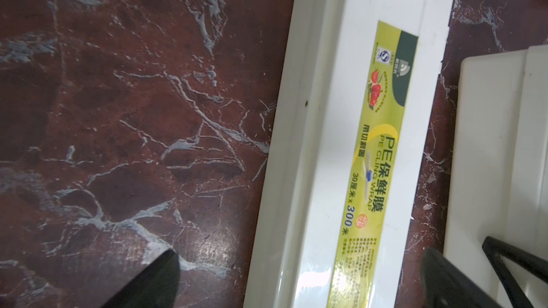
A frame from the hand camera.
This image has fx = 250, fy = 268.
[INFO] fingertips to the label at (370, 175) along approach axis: 4.9 cm
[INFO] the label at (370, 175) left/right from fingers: right by 4.1 cm
